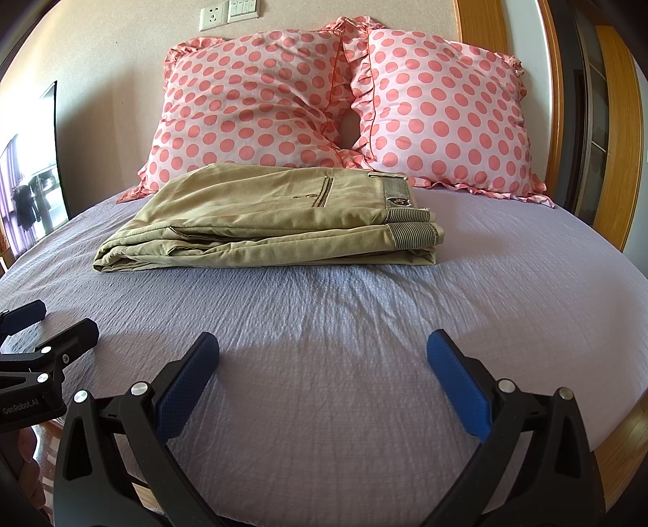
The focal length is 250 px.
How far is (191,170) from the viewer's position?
0.386m

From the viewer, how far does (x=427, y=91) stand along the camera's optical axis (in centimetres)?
32.9

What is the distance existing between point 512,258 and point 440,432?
0.183 metres

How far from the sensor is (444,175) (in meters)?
0.373

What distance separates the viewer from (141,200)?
372mm

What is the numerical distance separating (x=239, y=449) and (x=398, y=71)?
21.03 inches

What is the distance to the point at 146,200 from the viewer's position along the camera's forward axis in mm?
368

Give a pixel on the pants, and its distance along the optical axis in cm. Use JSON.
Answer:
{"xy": [267, 223], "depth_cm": 15.6}

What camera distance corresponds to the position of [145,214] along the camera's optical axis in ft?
0.727

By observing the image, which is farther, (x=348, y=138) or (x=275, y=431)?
(x=348, y=138)

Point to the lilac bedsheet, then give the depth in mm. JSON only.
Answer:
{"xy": [506, 283], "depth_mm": 150}

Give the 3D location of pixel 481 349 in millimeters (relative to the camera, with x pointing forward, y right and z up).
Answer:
(104, 81, -44)

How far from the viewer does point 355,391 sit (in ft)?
0.305

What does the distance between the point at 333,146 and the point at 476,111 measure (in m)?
0.293

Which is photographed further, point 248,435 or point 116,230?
point 116,230

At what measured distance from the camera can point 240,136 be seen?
38.8 cm

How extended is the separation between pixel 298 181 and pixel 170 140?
0.320 meters

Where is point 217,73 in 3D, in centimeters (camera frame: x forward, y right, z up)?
(37.4, -22.4, 40.1)

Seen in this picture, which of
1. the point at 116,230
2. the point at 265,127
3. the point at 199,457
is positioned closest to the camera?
the point at 199,457
